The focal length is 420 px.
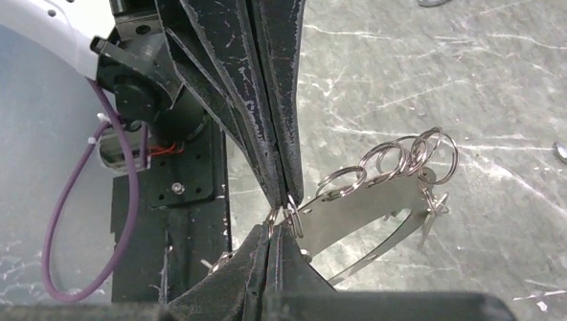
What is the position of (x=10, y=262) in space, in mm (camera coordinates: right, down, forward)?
(-290, 108, 435)

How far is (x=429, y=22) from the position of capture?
1.589 feet

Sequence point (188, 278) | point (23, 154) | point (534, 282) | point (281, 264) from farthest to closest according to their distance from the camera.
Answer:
point (23, 154)
point (188, 278)
point (534, 282)
point (281, 264)

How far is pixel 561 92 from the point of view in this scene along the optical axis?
0.410m

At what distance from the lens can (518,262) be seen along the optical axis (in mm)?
342

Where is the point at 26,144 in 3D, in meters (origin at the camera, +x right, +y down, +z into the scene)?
(-0.314, -0.020, 0.511)

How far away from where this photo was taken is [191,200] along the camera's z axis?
1.383ft

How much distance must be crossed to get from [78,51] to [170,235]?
0.607ft

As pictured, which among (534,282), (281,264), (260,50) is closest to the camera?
(281,264)

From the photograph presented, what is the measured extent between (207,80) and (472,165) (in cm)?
30.7

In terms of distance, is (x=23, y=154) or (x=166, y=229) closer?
(x=166, y=229)

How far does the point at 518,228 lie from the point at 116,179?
403 millimetres

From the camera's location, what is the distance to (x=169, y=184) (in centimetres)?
43.5

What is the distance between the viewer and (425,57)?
1.514 feet

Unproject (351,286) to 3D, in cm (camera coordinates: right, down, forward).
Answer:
(6.0, 11.1, 35.9)

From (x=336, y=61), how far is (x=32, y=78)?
40.7 cm

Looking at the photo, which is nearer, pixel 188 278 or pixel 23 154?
pixel 188 278

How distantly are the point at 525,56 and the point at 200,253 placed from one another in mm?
392

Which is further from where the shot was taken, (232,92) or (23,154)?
(23,154)

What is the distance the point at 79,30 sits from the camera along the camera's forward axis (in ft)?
1.077

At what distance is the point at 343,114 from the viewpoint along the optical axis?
44.7 cm

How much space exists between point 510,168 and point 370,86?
16.4 cm

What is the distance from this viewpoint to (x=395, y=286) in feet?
1.156
